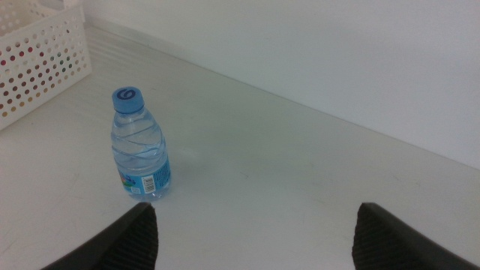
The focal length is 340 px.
Please estimate how far the dustbin located at x=41, y=52 lies from the bottle located at x=140, y=150.
Close to 29.8 cm.
How wide is the bottle from the gripper's point of view?
About 6.2 cm.
